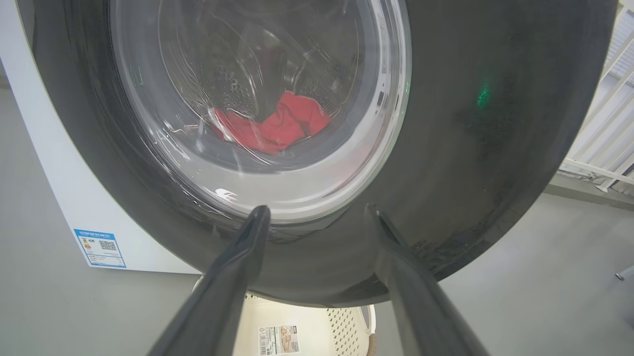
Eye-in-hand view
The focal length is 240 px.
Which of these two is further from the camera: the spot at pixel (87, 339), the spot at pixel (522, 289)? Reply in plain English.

The spot at pixel (522, 289) is more distant.

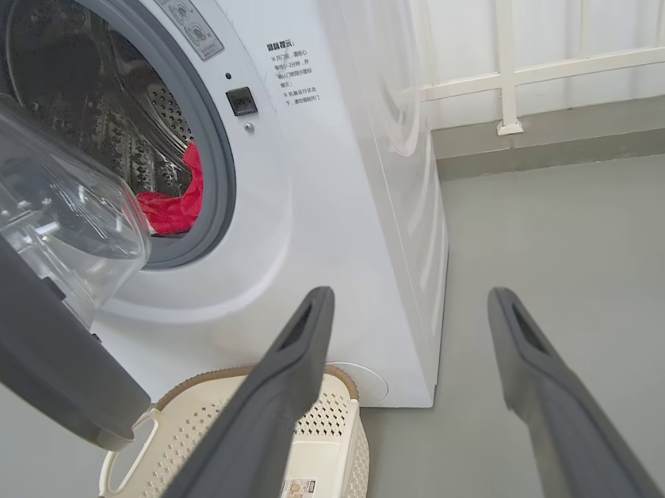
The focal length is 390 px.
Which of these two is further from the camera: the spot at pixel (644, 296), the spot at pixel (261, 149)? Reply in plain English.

The spot at pixel (644, 296) is more distant.

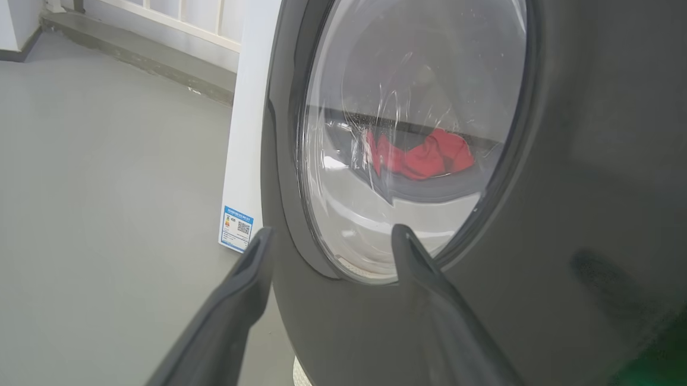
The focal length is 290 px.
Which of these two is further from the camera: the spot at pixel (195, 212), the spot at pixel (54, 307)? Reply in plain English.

The spot at pixel (195, 212) is more distant.

